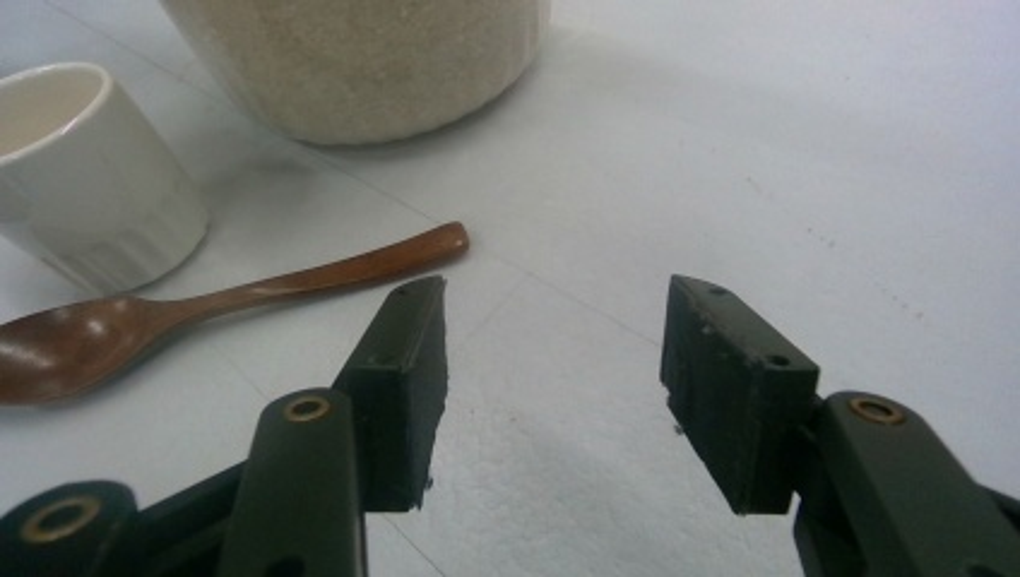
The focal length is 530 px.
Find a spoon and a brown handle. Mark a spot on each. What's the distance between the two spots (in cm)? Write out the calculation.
Spoon: pixel (68, 344), depth: about 18.1 cm
Brown handle: pixel (436, 246), depth: about 20.0 cm
Gap in the image plane: about 13.1 cm
Depth gap = 20.0 - 18.1 = 1.9 cm
Straight-line distance = sqrt(gap in the image plane^2 + depth gap^2) = sqrt(13.1^2 + 1.9^2) = 13.2 cm
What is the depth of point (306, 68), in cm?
19.8
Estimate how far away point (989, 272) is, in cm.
17.3
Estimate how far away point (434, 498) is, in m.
0.152
